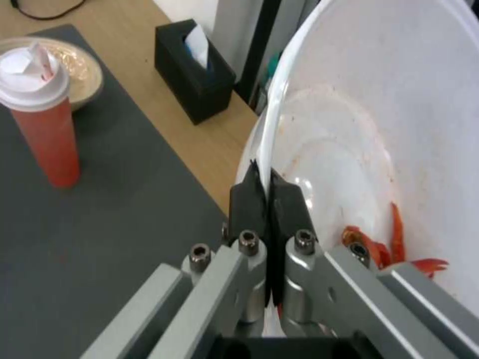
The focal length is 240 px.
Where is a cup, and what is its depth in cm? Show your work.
Pixel: (37, 101)
Edges: (30, 48), (44, 172)
Apparent size = √((44 - 30)² + (172 - 48)²) = 125 px
True size ≈ 18.7 cm
Distance = focal length · true size / apparent size = 240 · 18.7 / 125 = 35.9 cm
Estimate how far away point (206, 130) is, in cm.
66.0
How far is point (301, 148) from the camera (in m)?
0.191
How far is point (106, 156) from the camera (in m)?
0.533
